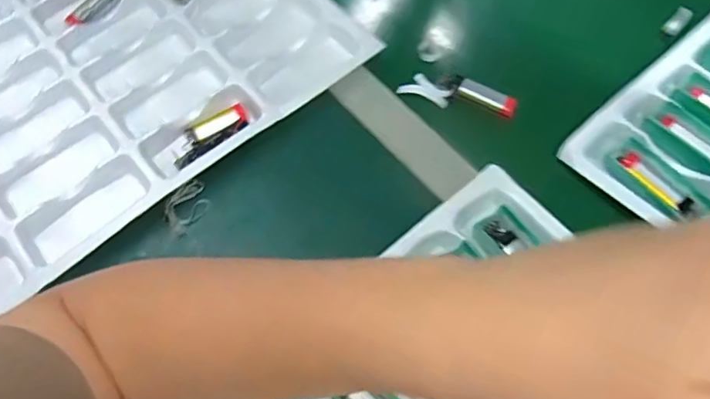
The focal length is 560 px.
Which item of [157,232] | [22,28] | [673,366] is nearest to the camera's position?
[673,366]

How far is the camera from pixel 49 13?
0.502 metres

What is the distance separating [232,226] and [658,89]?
37.9cm

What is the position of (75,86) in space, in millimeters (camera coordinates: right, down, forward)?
(-246, -99, 457)

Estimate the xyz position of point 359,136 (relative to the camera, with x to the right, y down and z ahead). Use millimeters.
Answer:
(2, -53, 469)

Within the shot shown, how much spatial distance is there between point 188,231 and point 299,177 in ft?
0.322

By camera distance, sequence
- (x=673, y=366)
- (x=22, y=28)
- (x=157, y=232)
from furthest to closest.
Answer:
(x=22, y=28) > (x=157, y=232) > (x=673, y=366)

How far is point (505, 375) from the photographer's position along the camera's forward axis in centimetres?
18.7

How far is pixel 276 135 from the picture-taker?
1.475 ft

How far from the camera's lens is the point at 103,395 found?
293mm

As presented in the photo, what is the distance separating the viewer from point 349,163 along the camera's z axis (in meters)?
0.463

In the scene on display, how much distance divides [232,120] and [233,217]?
0.086 m

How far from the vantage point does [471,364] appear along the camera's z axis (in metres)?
0.192

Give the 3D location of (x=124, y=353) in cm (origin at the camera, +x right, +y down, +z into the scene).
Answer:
(-12.2, 8.1, 28.8)

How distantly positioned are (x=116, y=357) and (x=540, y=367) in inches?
8.37

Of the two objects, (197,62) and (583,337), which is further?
(197,62)

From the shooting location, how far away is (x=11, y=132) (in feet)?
1.461

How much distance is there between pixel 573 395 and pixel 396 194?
29.9cm

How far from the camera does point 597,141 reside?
1.629ft

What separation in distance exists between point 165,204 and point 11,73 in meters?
0.209

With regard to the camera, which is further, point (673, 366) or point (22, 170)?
point (22, 170)

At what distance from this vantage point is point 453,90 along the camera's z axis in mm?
503
